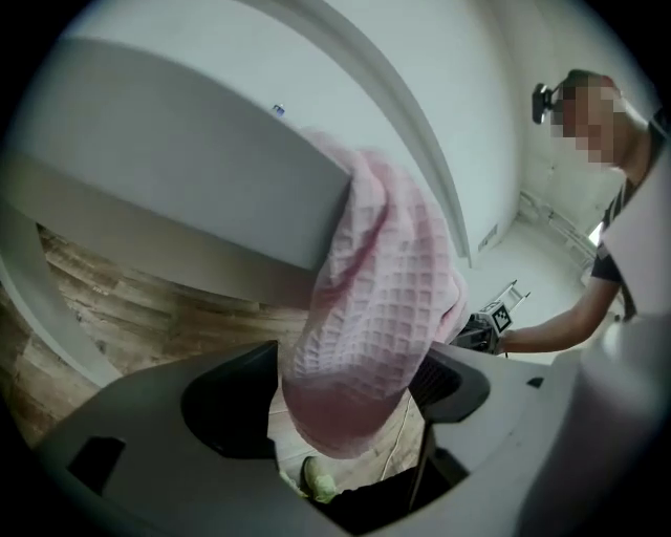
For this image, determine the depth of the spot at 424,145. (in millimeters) 923 millimeters
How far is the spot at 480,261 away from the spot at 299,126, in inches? 145.4 inches
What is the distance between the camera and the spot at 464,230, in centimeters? 163.6 centimeters
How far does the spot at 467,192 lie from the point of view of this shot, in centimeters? 118.9 centimeters
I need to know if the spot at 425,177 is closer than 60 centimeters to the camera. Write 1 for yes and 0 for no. 0
